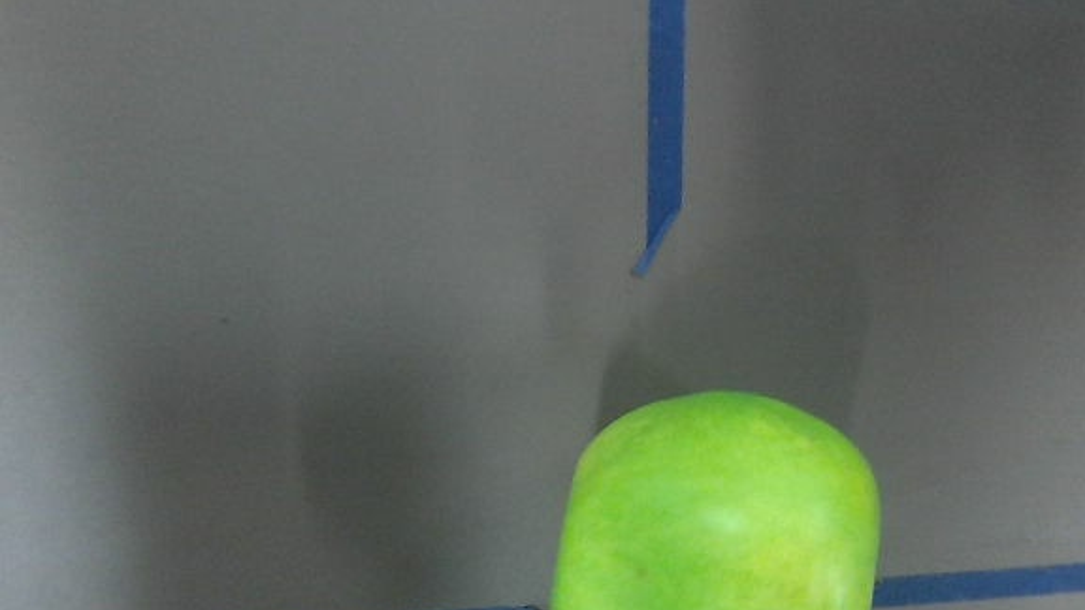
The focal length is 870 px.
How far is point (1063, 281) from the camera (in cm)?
26.1
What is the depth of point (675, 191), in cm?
23.7
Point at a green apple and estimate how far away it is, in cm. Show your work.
Location: (712, 586)
Opposite edges: (561, 537), (871, 593)
Apparent size = √((871 − 561)² + (593 − 537)²) = 315 px
True size ≈ 7.1 cm
Distance = focal length × true size ÷ apparent size = 870 × 7.1 ÷ 315 = 19.6 cm
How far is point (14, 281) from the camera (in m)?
0.213
